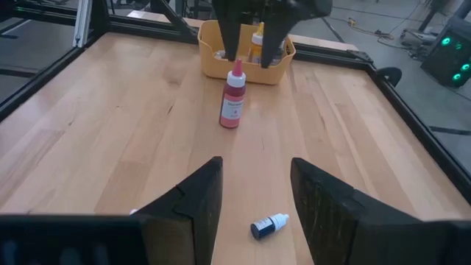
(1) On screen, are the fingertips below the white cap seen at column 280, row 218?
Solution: No.
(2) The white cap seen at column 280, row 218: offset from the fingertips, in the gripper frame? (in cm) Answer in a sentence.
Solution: You'd move 4.3 centimetres to the right, 13.9 centimetres down and 13.0 centimetres forward.
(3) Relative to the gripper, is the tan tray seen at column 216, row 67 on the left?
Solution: yes
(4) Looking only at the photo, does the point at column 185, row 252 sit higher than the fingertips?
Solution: No.
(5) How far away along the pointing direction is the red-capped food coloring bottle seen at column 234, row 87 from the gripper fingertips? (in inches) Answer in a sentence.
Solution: Depth-wise, along the approach, the red-capped food coloring bottle seen at column 234, row 87 lies in front of the fingers by 10.4 inches.
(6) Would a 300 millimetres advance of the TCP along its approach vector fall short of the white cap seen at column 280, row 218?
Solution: no
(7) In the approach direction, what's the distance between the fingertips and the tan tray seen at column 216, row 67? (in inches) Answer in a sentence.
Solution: Along the tool axis, the tan tray seen at column 216, row 67 sits beyond the tool tip by 16.2 inches.
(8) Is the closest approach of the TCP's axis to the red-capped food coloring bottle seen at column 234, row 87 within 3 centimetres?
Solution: yes
